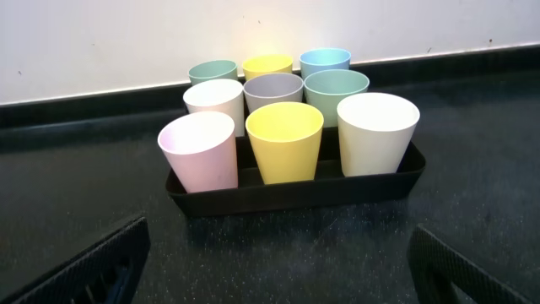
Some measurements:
width of the yellow cup at <283, 123>?

The yellow cup at <283, 123>: about 6.3 cm.

i need the depth for the black tray at <334, 189>

Around 26.9 cm.

I want to know how far the white cup at <377, 115> is from the yellow cup at <283, 123>.

9.8 cm

Identify whichever of the yellow cup at <283, 123> and the green cup at <331, 84> lies farther from the camera.

The green cup is the more distant one.

